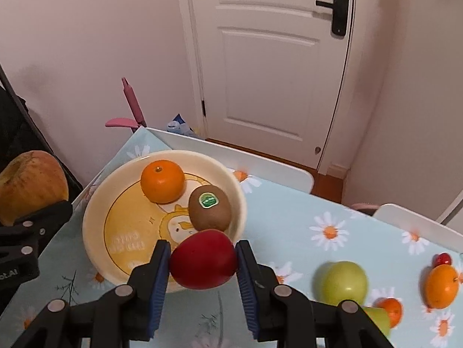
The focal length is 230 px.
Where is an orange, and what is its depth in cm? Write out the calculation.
Pixel: (162, 180)
Opposite edges: (140, 182), (184, 182)
Size in pixels = 184 - 140 = 44 px
Physical size ≈ 5.6 cm
Depth = focal length * physical size / size in pixels = 230 * 5.6 / 44 = 29.3 cm
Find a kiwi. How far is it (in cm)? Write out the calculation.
Pixel: (209, 209)
Opposite edges: (188, 207), (230, 207)
Size in pixels = 230 - 188 = 42 px
Physical size ≈ 4.7 cm
Depth = focal length * physical size / size in pixels = 230 * 4.7 / 42 = 25.7 cm
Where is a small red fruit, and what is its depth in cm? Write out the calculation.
Pixel: (205, 261)
Opposite edges: (172, 276), (233, 246)
Size in pixels = sqrt((233 - 172)^2 + (276 - 246)^2) = 68 px
Physical size ≈ 3.3 cm
Depth = focal length * physical size / size in pixels = 230 * 3.3 / 68 = 11.2 cm
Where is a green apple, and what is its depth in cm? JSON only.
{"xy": [344, 281], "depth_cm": 17.1}
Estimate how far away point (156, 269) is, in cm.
9.0
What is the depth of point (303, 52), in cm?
82.0
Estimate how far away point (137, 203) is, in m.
0.31
